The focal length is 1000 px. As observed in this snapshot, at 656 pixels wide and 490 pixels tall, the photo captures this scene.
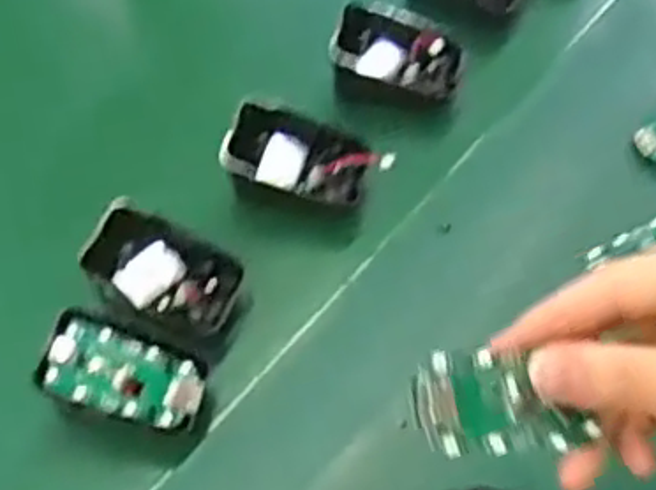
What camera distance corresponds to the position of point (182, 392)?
16.83 inches

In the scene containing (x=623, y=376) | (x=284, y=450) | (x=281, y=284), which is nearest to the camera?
(x=623, y=376)

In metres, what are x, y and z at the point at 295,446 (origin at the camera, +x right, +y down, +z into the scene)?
(-0.015, 0.091, 0.447)

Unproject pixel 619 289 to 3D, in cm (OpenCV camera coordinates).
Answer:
(9.2, 1.4, 31.1)

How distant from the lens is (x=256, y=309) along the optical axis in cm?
48.1

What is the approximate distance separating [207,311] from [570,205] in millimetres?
188

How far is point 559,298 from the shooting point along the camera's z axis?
312mm

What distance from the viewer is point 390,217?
0.504 metres

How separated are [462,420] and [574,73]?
31.0 centimetres

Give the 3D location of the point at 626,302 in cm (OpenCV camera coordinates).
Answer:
(9.4, 1.8, 31.1)

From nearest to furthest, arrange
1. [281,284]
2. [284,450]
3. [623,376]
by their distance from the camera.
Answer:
[623,376]
[284,450]
[281,284]

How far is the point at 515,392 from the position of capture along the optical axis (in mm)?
300

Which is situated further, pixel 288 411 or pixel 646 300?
pixel 288 411

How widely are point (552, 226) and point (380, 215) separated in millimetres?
86

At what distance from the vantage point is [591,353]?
0.298 meters

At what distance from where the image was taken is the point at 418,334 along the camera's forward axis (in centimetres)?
47.8

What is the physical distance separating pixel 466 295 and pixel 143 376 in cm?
16.0

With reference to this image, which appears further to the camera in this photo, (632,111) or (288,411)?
(632,111)

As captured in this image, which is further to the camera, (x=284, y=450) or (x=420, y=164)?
(x=420, y=164)

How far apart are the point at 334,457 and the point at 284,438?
0.024 metres

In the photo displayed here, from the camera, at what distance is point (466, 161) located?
509 millimetres

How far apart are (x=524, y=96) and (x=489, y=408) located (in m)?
0.285

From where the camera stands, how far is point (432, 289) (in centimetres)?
48.4
